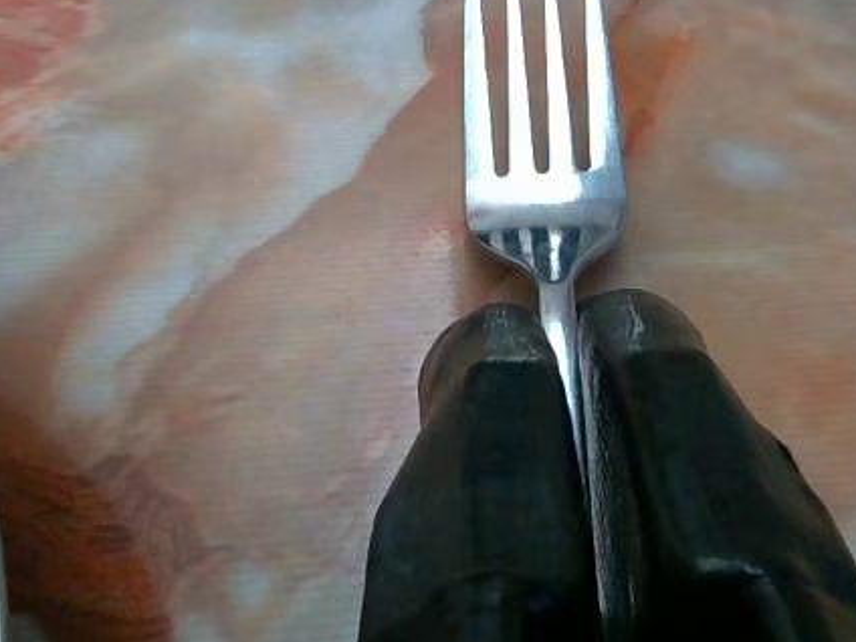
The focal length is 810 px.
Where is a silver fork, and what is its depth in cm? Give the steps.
Position in the image: (550, 221)
Endpoints: (467, 206), (624, 206)
Size in pixels = 624 - 467 = 157 px
Physical size: about 2.5 cm
Distance = focal length * physical size / size in pixels = 810 * 2.5 / 157 = 12.9 cm
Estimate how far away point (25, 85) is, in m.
0.150
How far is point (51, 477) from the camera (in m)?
0.105
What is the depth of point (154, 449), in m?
0.107
